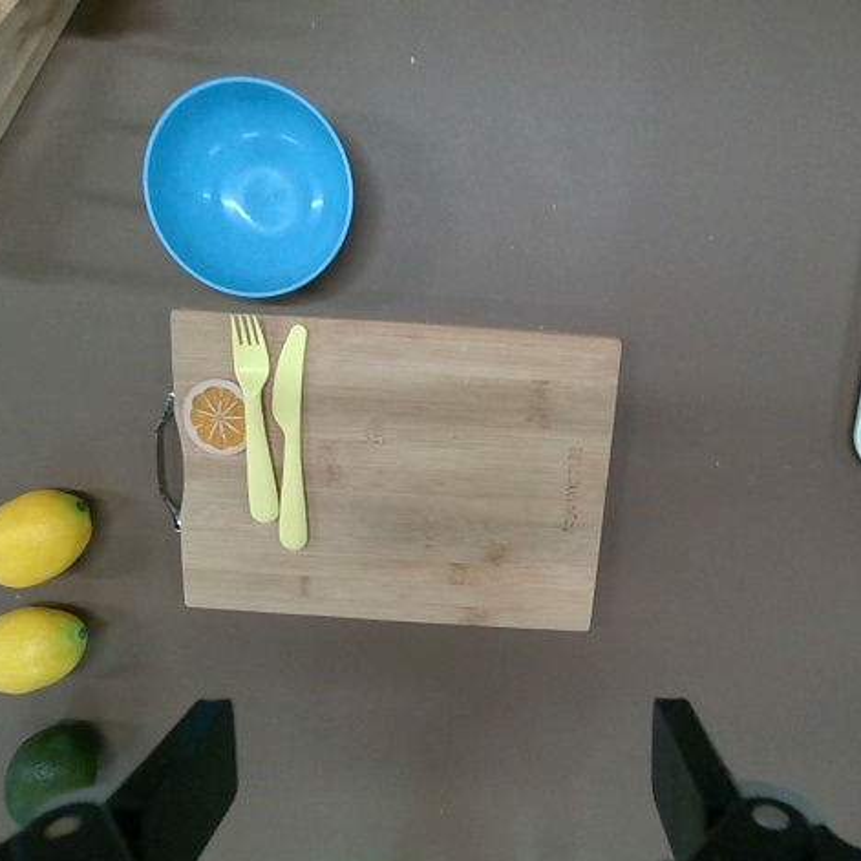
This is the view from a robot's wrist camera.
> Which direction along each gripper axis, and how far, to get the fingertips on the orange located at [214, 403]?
left: 7.6 inches, up: 2.5 inches, forward: 14.3 inches
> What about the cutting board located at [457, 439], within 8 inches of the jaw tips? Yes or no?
no
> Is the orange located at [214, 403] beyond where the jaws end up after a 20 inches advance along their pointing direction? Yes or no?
no
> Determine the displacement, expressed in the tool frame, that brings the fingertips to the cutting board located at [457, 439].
left: 0.6 inches, up: 1.4 inches, forward: 14.7 inches
